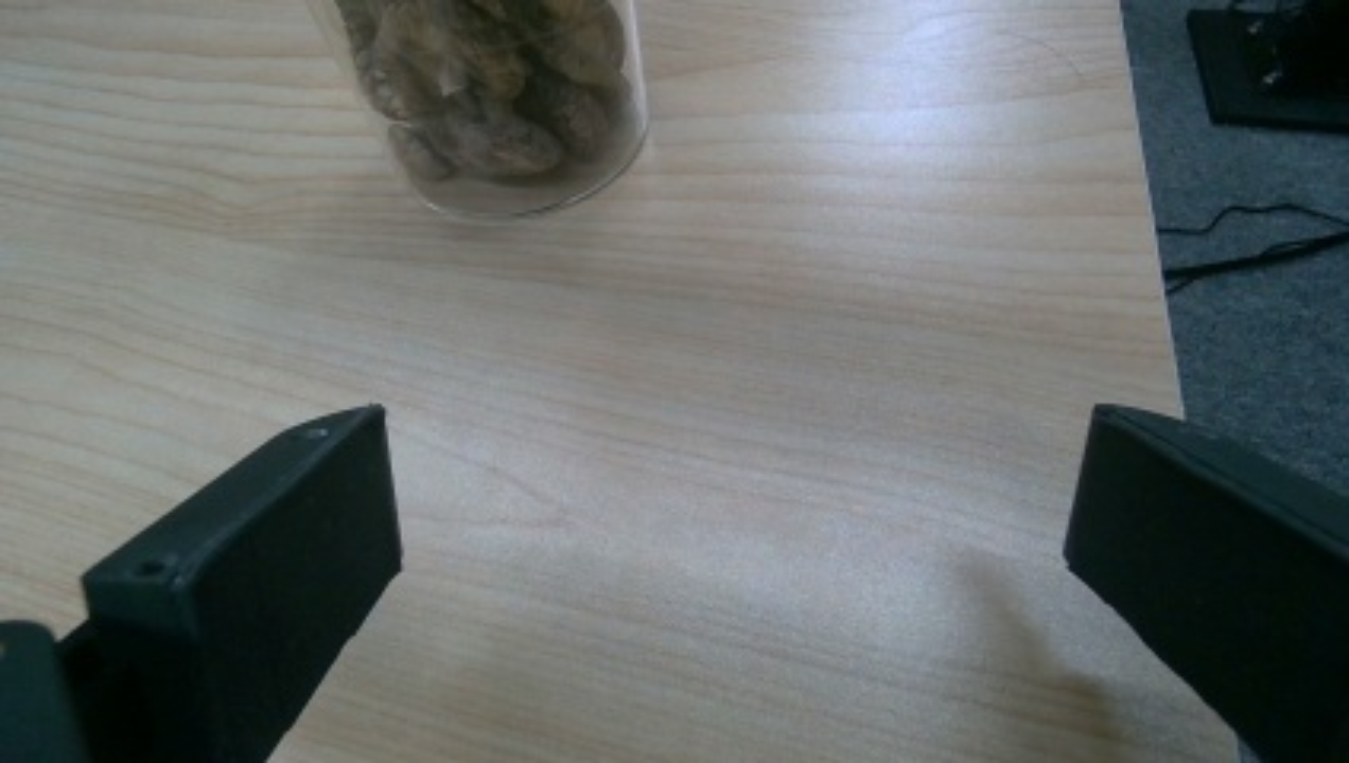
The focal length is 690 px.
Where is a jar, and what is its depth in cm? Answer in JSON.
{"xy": [494, 93], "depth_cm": 13.4}
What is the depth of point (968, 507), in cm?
11.5
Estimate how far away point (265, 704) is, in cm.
6.3
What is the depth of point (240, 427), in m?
0.135
